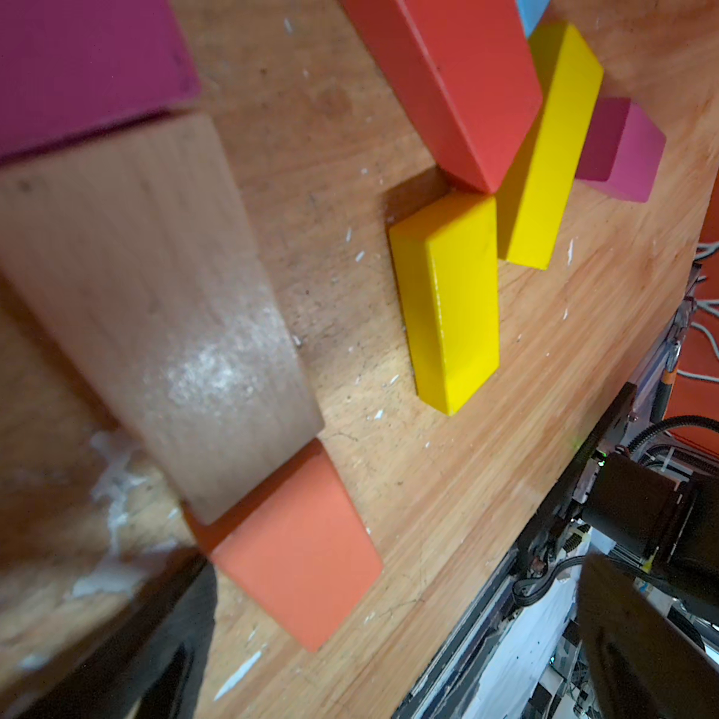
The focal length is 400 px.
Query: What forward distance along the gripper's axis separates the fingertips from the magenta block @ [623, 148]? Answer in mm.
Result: Estimated 109 mm.
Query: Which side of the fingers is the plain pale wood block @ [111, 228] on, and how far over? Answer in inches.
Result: 1.4 in to the left, roughly.
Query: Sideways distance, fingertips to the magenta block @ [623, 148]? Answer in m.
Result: About 0.088 m to the right.
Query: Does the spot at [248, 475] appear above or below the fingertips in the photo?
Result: In the photo, the spot at [248, 475] is above the fingertips.
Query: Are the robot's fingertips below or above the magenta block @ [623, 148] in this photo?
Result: In the photo, the robot's fingertips are below the magenta block @ [623, 148].
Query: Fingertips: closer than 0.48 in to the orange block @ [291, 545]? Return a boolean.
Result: false
